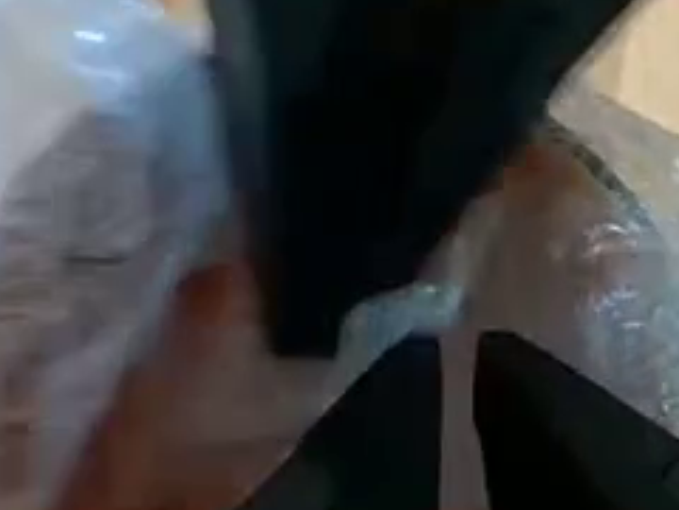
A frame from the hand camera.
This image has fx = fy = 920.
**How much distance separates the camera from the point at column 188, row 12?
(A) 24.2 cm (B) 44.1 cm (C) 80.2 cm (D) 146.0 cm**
A

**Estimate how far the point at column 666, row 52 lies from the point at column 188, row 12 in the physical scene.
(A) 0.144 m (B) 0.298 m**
A

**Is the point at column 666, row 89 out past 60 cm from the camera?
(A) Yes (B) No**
B

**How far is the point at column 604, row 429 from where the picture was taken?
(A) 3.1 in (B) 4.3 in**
A

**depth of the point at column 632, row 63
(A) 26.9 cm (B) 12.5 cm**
A

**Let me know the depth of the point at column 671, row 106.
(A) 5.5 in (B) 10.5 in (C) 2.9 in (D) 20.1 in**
B

